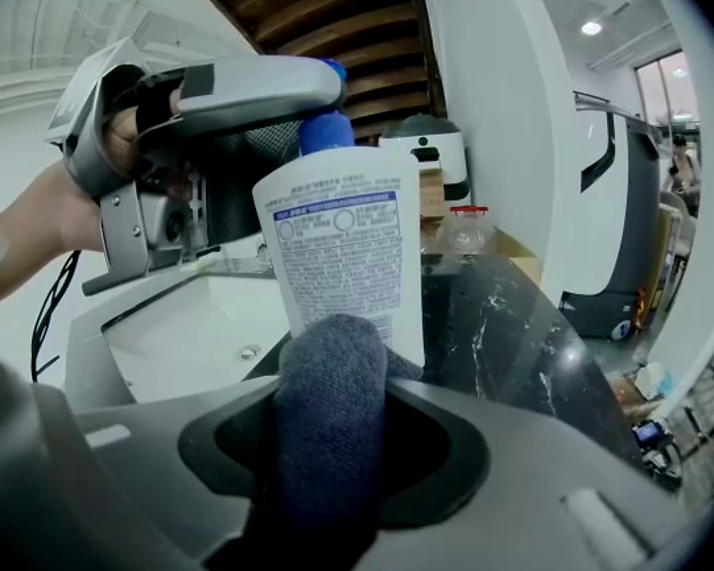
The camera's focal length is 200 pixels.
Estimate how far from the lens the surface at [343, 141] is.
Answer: Looks like 102 mm.
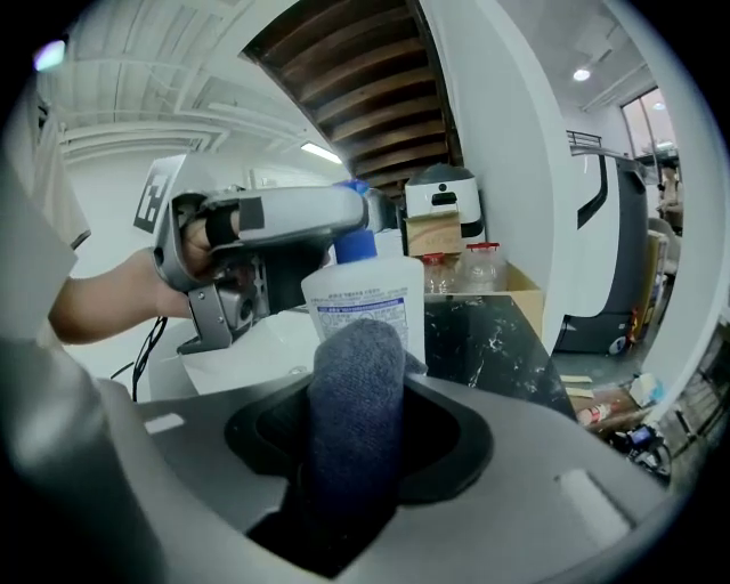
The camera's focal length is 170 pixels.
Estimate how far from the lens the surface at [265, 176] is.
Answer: Looks like 2179 mm.
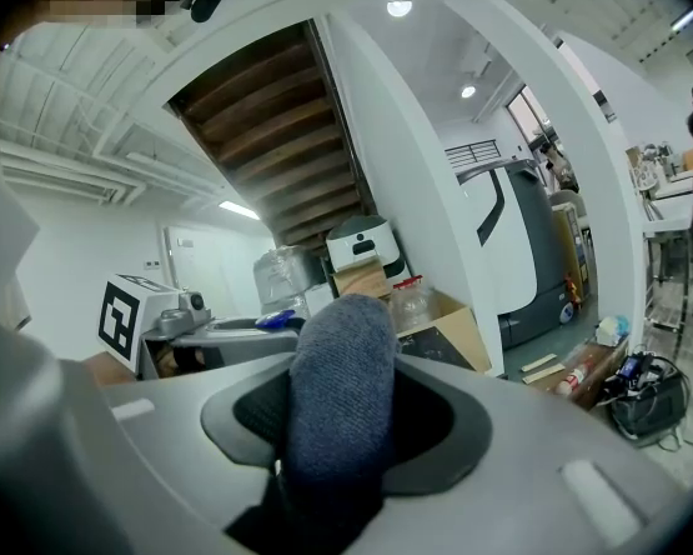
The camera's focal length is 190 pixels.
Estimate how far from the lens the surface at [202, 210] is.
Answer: Looks like 2478 mm.
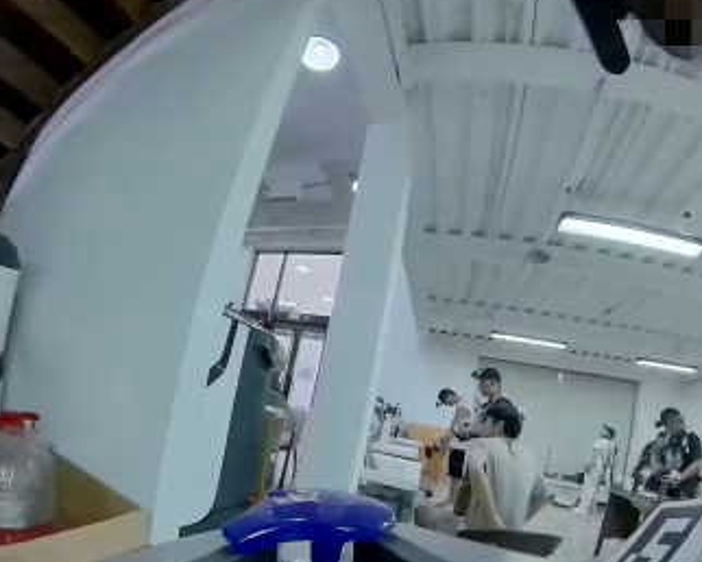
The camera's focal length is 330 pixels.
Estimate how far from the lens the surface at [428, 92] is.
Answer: Looks like 1935 mm.
